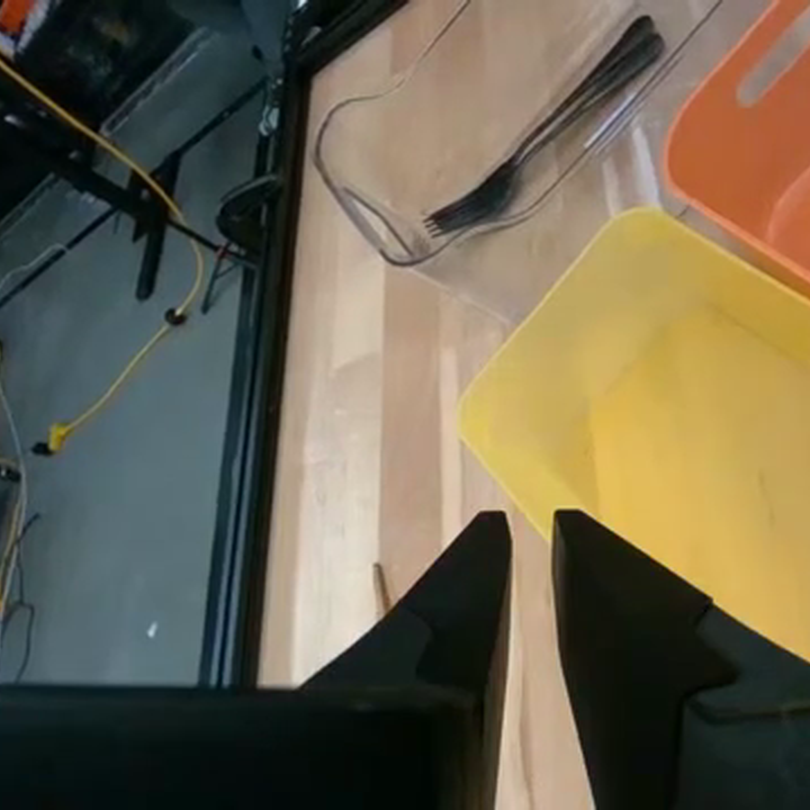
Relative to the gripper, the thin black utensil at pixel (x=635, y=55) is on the right.
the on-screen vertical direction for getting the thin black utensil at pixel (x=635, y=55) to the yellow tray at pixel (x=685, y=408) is down
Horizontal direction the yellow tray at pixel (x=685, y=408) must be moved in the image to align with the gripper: left.
